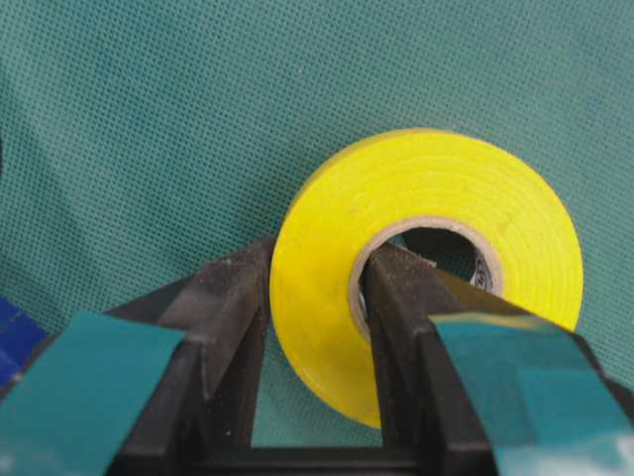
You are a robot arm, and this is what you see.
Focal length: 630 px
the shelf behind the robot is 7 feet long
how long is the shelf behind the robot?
the shelf behind the robot is 7 feet long.
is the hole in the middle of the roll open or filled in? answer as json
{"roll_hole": "open"}
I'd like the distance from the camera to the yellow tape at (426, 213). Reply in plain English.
Measured from the camera, the yellow tape at (426, 213) is 0.131 metres away.
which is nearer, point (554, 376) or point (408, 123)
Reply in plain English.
Point (554, 376) and point (408, 123) differ in depth, and the closer of them is point (554, 376).
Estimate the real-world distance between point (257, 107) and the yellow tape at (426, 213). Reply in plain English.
A straight line from point (257, 107) to the yellow tape at (426, 213) would be 0.054 metres long.
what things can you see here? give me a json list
["roll of tape", "gripper fingers", "green fabric surface", "blue object at the left edge"]
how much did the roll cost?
i can't tell what the roll cost from a photo.
